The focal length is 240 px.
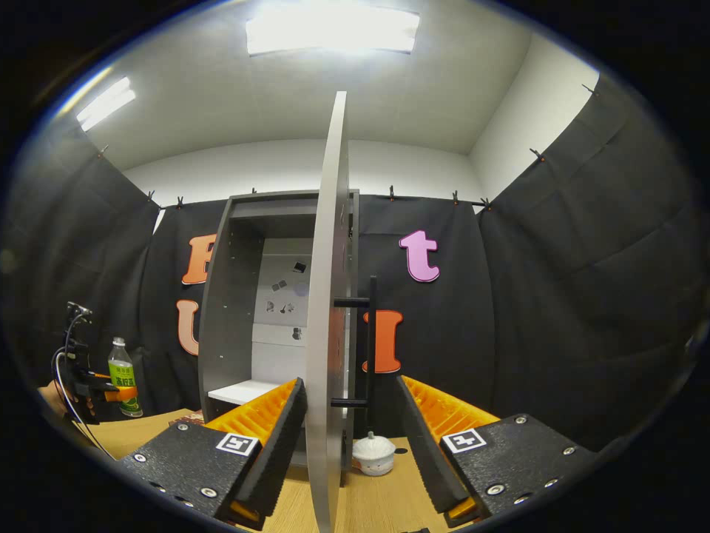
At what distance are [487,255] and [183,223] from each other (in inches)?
39.57

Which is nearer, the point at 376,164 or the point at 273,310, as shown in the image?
the point at 273,310

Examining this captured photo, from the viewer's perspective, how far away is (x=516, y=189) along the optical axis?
1.938 feet

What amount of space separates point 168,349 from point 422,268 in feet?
2.606

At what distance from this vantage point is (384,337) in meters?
0.556

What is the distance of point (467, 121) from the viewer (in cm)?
138.8

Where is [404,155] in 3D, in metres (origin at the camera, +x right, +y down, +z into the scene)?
(0.392, -0.989, 1.656)

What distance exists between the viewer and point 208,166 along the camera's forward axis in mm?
1530

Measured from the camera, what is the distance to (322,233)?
132 millimetres

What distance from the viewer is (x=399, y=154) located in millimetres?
1662

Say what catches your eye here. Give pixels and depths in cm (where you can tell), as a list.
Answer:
- black bar handle (370, 352)
- table (383, 503)
- small white lidded pot (373, 453)
- cabinet (242, 295): 37.9 cm

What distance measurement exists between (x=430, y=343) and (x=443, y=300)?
0.133 metres

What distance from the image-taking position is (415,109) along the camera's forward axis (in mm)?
1368

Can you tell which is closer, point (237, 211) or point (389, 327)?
point (237, 211)

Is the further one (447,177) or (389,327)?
(447,177)

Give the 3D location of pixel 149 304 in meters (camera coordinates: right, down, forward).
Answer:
(-0.642, 0.131, 0.525)

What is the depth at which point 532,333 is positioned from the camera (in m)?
0.467

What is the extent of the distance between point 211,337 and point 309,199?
0.951 feet
